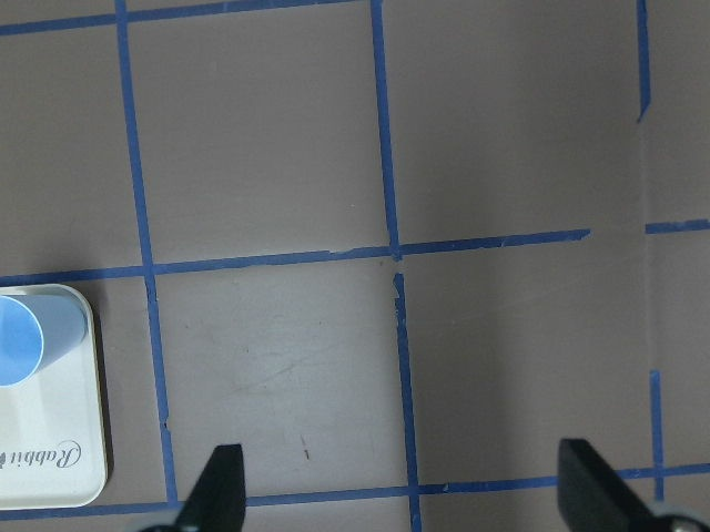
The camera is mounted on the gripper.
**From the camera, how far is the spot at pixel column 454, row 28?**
47.7 cm

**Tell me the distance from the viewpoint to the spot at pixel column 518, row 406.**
50.3 cm

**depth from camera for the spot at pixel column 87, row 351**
50.2 cm

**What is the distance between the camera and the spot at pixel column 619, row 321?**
49.5 cm

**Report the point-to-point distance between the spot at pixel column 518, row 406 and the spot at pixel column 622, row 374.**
10.5 cm

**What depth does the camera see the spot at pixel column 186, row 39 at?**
48.3 cm

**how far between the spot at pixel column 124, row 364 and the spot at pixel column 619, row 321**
48.4 cm

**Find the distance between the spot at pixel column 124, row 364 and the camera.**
50.7 cm

